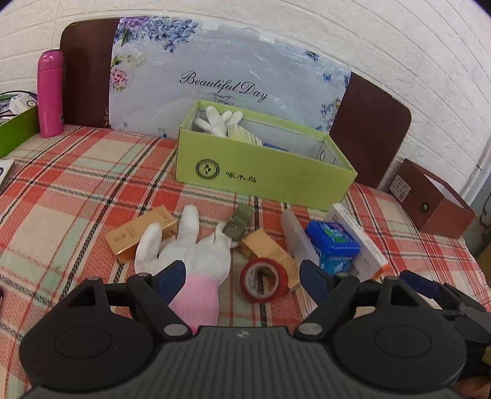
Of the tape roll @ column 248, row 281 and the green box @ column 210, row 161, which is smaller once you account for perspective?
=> the tape roll
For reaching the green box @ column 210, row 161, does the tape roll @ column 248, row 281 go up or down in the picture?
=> up
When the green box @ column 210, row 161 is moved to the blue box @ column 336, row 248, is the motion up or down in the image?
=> down
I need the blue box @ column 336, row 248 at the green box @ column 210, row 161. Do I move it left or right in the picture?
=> left
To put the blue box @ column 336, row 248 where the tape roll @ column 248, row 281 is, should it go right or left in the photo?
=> left
